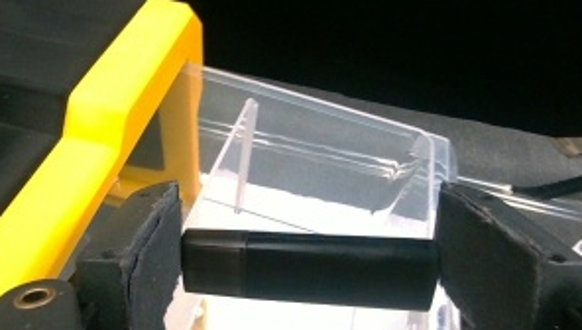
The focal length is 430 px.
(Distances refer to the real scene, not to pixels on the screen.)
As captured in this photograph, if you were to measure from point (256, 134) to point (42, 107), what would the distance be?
8.6 cm

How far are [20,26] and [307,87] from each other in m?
1.288

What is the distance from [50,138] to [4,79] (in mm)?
21

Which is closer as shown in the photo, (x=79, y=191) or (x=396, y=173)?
(x=79, y=191)

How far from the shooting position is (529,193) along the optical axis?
58.00 inches

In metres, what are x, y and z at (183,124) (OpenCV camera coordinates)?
(-0.046, -0.017, 0.181)

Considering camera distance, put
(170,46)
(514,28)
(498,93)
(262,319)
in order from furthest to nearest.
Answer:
(498,93) > (514,28) > (262,319) > (170,46)

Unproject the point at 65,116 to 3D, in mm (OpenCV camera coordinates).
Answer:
(-62, -13, 115)

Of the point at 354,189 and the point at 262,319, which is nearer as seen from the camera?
the point at 354,189

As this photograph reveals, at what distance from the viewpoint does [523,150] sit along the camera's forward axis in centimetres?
160.1

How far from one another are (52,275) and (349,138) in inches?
4.60

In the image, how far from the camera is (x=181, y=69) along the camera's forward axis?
0.162 m

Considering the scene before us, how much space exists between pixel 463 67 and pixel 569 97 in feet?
1.189

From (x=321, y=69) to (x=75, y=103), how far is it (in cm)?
126.4

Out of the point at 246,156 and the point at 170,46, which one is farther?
the point at 246,156

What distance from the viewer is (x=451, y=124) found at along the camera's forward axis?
1.610 m

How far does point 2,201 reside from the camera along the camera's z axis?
10.0 centimetres

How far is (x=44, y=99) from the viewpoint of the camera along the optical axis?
115 mm

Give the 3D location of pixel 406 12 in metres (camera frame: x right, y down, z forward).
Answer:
(0.311, -0.413, 1.189)

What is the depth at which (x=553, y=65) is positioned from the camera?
1.290m

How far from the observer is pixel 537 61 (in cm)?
128.6

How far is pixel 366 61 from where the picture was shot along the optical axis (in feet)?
4.308

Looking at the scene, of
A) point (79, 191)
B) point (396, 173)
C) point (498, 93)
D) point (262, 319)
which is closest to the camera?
point (79, 191)
